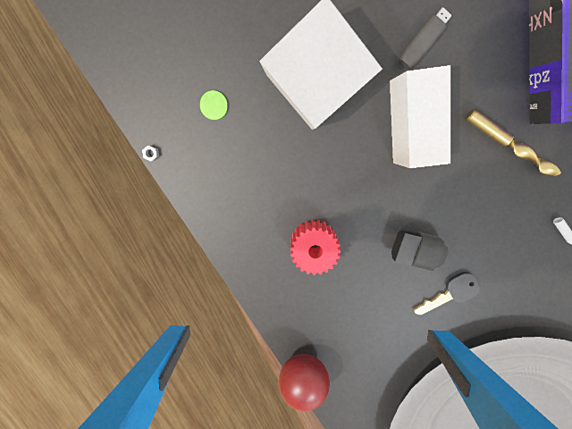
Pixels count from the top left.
**Question:** what depth is the surface at column 254, row 62 at
**Answer:** 0.223 m

**Question:** Which is the more distant of the key at column 454, row 291 and the cube at column 320, row 63?
**Answer:** the key

**Question:** Estimate the distance from the camera to the ball at column 304, row 382.
**Answer:** 0.242 m

**Question:** If I drew a straight line from the coin at column 214, row 105 to the cube at column 320, row 63, how long would it be?
**Answer:** 0.086 m

**Question:** depth check: the block at column 421, row 117 beyond the plug at column 419, row 250? True or false?
**Answer:** false

